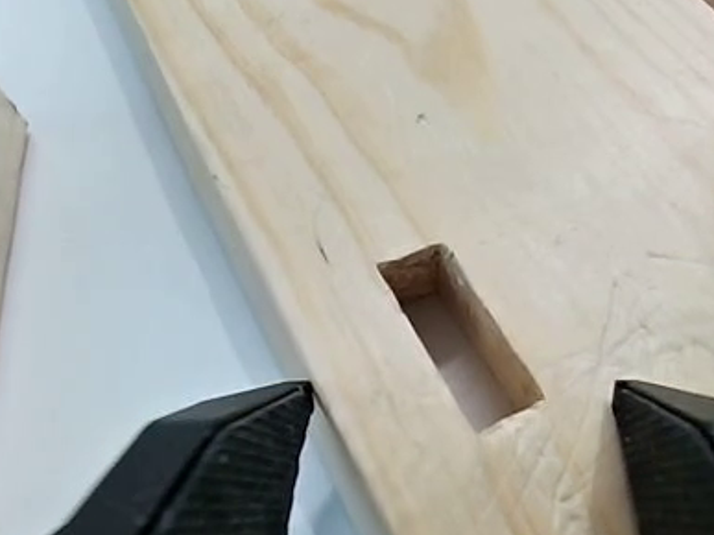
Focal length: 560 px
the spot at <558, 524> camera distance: 7.7 cm.
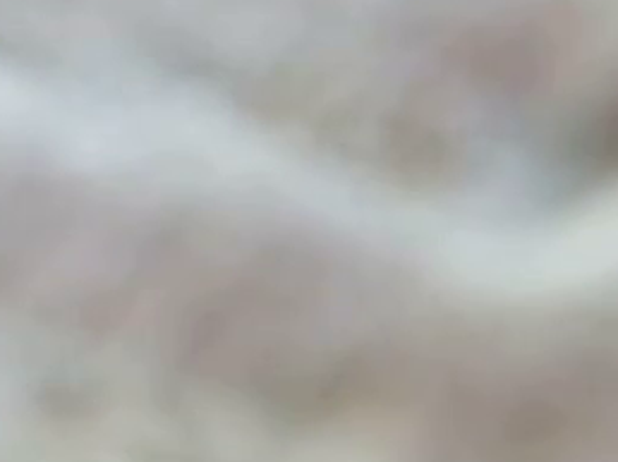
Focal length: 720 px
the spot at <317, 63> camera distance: 8.3 cm.
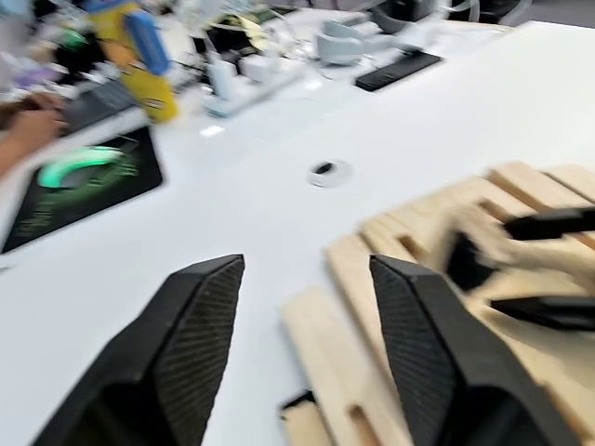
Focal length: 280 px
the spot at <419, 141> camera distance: 37.2 cm.
